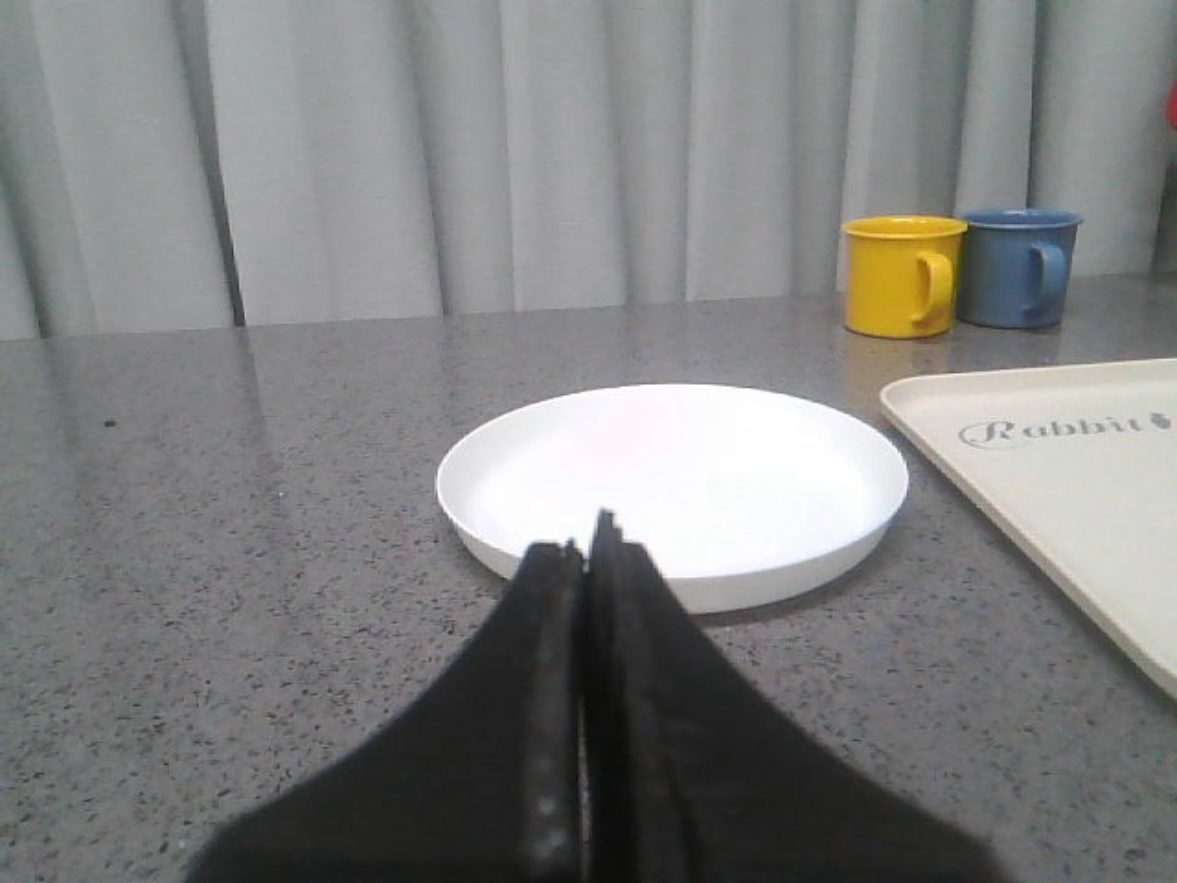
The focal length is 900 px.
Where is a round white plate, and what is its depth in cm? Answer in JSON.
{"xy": [675, 482], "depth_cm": 39.0}
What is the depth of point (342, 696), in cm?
26.5
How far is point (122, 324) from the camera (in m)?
0.686
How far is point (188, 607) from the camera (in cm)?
31.6
